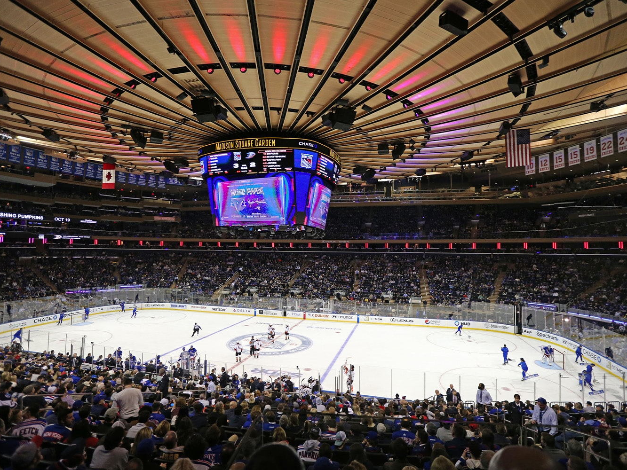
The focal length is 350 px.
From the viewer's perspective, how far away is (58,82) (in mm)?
8852

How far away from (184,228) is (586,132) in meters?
42.9

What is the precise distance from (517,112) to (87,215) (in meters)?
43.9

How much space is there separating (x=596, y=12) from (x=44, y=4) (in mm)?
9554

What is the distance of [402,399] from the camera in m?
11.9

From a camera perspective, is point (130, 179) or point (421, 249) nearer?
point (130, 179)

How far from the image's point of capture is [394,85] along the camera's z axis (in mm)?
9008

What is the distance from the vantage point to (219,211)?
44.8 feet

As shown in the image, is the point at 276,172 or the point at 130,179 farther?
the point at 130,179

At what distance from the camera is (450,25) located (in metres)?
5.87

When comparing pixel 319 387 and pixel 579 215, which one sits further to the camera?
pixel 579 215

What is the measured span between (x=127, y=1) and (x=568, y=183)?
113 ft

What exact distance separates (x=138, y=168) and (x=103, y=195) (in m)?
28.0

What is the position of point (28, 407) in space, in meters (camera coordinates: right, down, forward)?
(-4.61, 2.79, 5.57)

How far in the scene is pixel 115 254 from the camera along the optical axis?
4650 cm

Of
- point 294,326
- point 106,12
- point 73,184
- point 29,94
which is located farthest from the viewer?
point 73,184

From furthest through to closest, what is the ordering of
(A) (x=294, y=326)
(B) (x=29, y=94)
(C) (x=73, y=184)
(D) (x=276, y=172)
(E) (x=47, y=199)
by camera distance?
(C) (x=73, y=184) → (E) (x=47, y=199) → (A) (x=294, y=326) → (D) (x=276, y=172) → (B) (x=29, y=94)

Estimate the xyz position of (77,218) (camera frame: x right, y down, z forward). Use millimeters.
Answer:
(-27061, -1857, 39614)

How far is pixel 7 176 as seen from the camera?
29.2m

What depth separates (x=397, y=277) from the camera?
38.4 meters

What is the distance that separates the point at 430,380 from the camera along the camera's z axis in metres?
16.1

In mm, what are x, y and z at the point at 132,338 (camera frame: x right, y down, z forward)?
(-12259, 6988, 23450)

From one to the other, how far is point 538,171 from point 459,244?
17.7 meters
